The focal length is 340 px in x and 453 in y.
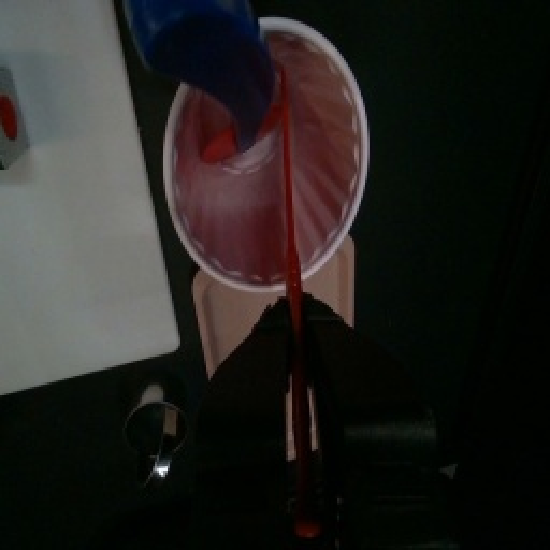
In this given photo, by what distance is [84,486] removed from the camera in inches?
14.56

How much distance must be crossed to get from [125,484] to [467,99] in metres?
0.465

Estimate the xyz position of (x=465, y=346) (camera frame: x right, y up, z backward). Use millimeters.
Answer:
(247, -70, -438)

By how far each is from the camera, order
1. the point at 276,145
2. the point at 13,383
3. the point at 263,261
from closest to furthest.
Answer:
the point at 263,261
the point at 276,145
the point at 13,383

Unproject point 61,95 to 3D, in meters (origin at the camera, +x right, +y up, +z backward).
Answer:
(-0.146, 0.091, -0.224)

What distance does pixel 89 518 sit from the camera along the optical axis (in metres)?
0.391

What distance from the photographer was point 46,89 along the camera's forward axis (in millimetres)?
221

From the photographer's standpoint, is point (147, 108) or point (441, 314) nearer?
point (147, 108)

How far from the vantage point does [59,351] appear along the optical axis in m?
0.297

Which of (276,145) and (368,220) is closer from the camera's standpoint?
(276,145)

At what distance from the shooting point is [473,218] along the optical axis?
1.170 feet

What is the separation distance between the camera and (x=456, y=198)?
341mm

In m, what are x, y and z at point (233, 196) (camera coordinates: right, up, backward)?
(-0.032, 0.042, -0.241)

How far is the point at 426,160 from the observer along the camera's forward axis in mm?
315

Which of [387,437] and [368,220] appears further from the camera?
[368,220]

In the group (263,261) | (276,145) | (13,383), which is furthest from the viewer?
(13,383)

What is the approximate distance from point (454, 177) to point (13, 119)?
36.4 centimetres

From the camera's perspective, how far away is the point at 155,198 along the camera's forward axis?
0.268m

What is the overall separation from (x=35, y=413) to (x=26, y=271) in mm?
118

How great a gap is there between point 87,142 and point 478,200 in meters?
0.364

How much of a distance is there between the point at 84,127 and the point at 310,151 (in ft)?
0.524

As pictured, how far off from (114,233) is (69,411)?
155 millimetres

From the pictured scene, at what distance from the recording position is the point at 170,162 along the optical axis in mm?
170
